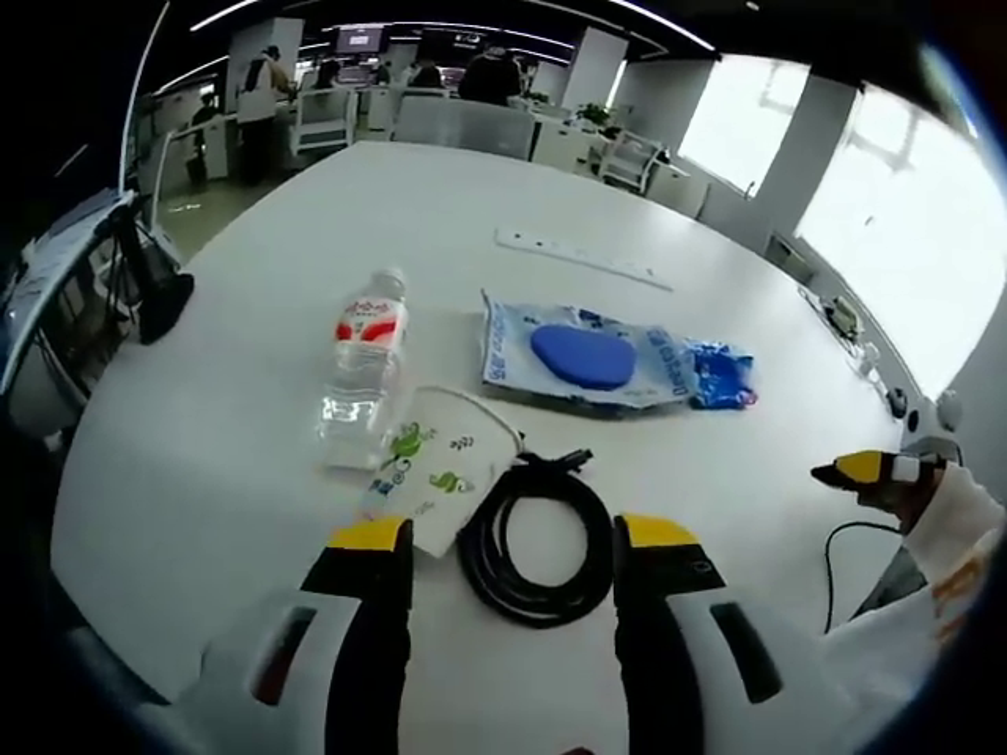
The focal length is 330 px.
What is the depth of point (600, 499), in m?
0.229
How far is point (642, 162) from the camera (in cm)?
262.6
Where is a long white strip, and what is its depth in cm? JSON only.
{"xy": [582, 258], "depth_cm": 47.4}
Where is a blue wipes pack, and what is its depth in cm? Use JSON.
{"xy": [586, 359], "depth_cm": 30.6}
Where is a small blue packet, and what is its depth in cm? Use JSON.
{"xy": [721, 375], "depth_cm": 35.5}
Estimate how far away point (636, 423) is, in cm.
28.6
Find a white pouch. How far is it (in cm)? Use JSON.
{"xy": [438, 460], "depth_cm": 15.8}
